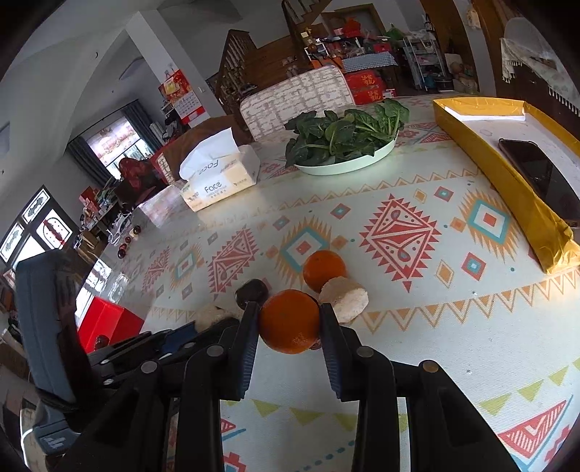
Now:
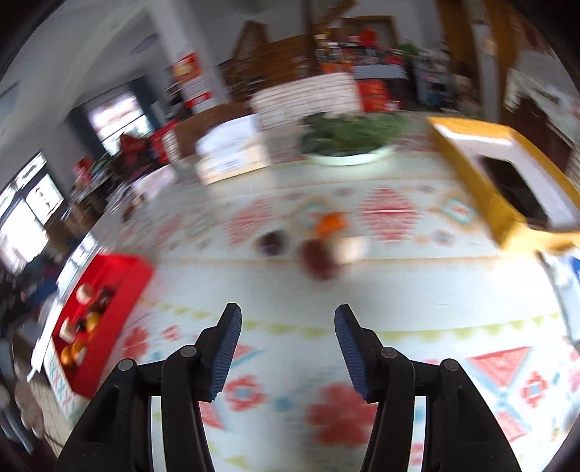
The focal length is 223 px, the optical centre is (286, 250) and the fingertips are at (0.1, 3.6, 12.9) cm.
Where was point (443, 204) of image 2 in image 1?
[467, 214]
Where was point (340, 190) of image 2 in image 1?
[338, 208]
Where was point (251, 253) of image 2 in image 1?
[235, 304]
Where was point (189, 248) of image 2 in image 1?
[174, 295]
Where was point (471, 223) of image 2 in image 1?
[505, 238]
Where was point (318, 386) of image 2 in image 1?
out of view
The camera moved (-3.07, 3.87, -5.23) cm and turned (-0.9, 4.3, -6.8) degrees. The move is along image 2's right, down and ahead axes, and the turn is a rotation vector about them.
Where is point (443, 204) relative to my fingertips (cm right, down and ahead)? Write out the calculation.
Match in image 1: (467, 214)
Lens distortion: too large to triangulate
Depth ≈ 21.6 cm
Right of the camera ≈ 19.0 cm
Down from the camera ≈ -5.6 cm
From the fingertips = (right, down, depth) - fingertips = (19.0, -5.6, 21.6) - (0.1, 3.6, 12.9) = (18.9, -9.2, 8.7) cm
Between the fingers? no
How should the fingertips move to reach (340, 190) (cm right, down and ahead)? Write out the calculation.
Match in image 1: (338, 208)
Lens distortion: too large to triangulate
Depth ≈ 29.0 cm
Right of the camera ≈ 7.4 cm
Down from the camera ≈ -8.2 cm
From the fingertips = (right, down, depth) - fingertips = (7.4, -8.2, 29.0) - (0.1, 3.6, 12.9) = (7.3, -11.8, 16.1) cm
Between the fingers? no
